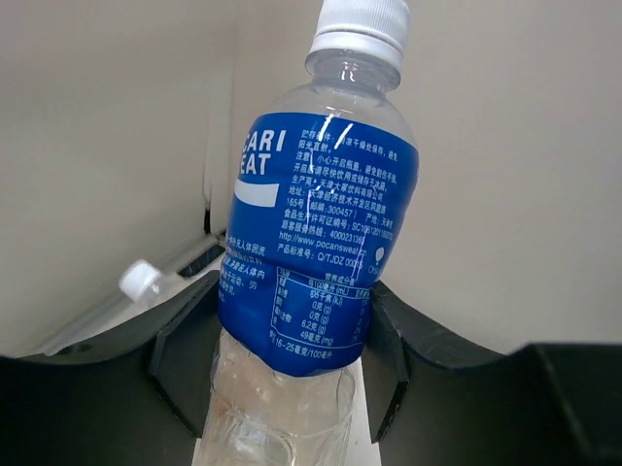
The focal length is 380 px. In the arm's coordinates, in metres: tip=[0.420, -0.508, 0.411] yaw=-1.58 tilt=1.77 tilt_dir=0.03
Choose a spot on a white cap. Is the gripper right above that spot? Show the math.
White cap: at (372, 28)
Where the gripper would land: (289, 279)
Gap right in the image ~ 0.010 m
Gap up in the image ~ 0.021 m
Image right, in the arm's axes = (cos(yaw), sin(yaw)) = (cos(-1.58), sin(-1.58)) = (-0.009, -1.000)
Image up, in the arm's axes = (-sin(yaw), cos(yaw)) = (1.000, -0.009)
Move = gap right * image right + gap up * image up = 0.010 * (-0.009, -1.000) + 0.021 * (1.000, -0.009) = (0.021, -0.010) m
Goal = tip + move = (0.420, -0.508) + (0.021, -0.010) = (0.441, -0.518) m
Length of the move = sqrt(0.021**2 + (-0.010)**2) = 0.023 m
Lined up (within 0.02 m)? 0.023 >= 0.02, so no
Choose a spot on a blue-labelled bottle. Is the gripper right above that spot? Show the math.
Blue-labelled bottle: at (328, 162)
Where the gripper would land: (289, 279)
Gap right in the image ~ 0.002 m
Gap up in the image ~ -0.013 m (measured parallel to the ground, though from here the point appears above the landing spot)
Image right, in the arm's axes = (cos(yaw), sin(yaw)) = (cos(-1.58), sin(-1.58)) = (-0.009, -1.000)
Image up, in the arm's axes = (-sin(yaw), cos(yaw)) = (1.000, -0.009)
Move = gap right * image right + gap up * image up = 0.002 * (-0.009, -1.000) + (-0.013) * (1.000, -0.009) = (-0.013, -0.002) m
Goal = tip + move = (0.420, -0.508) + (-0.013, -0.002) = (0.407, -0.510) m
Length of the move = sqrt((-0.013)**2 + (-0.002)**2) = 0.013 m
Lined up (within 0.02 m)? 0.013 < 0.02, so yes
